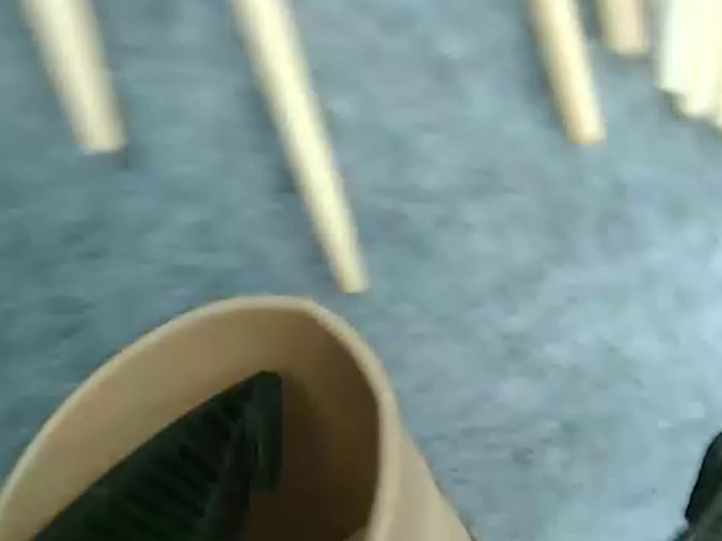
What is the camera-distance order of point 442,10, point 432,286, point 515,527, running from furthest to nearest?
point 515,527
point 432,286
point 442,10

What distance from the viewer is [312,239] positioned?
0.430 ft

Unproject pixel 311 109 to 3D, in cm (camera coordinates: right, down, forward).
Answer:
(-0.8, -2.6, 11.4)

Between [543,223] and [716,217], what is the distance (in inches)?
1.72

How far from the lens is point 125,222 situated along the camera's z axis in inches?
4.63

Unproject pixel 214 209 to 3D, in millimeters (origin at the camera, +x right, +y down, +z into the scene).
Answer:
(-26, -11, 122)

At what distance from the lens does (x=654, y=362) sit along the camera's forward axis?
182 millimetres

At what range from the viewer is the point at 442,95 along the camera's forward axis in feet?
0.405

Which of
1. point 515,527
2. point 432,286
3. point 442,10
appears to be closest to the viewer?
point 442,10

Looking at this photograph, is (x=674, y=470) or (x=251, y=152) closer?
(x=251, y=152)

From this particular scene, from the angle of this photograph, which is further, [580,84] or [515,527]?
[515,527]

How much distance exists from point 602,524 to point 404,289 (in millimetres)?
123

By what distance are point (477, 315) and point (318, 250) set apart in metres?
0.042

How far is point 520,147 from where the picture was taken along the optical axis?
13.4 centimetres

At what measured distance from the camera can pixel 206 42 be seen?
107 millimetres

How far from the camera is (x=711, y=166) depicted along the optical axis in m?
0.151

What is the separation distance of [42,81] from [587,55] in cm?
9.1

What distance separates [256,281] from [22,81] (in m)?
0.052

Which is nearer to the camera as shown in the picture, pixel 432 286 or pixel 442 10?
pixel 442 10

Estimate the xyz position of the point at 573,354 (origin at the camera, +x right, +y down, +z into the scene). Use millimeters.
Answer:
(51, 20, 171)

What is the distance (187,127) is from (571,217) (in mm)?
80

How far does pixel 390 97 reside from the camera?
0.121 meters

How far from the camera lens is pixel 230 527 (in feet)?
0.335
